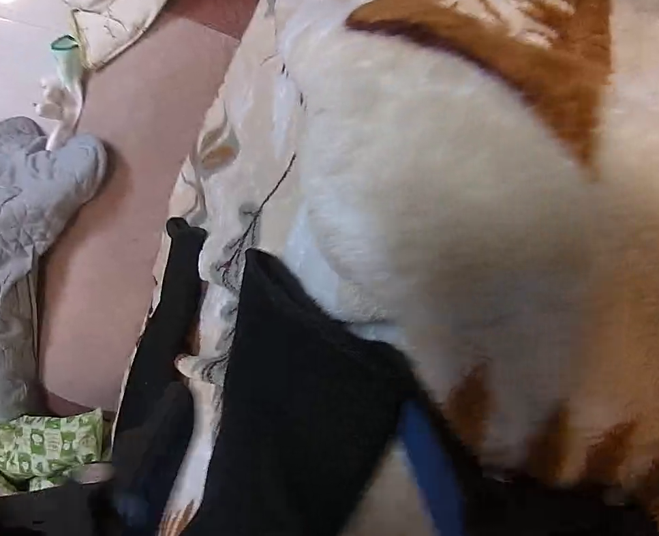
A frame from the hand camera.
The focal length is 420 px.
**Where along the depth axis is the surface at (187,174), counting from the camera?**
42 cm

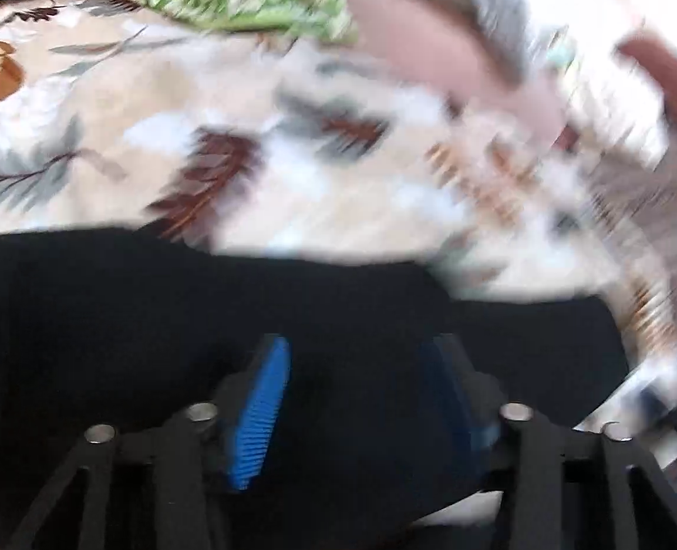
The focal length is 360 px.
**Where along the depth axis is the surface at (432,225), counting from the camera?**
30 cm

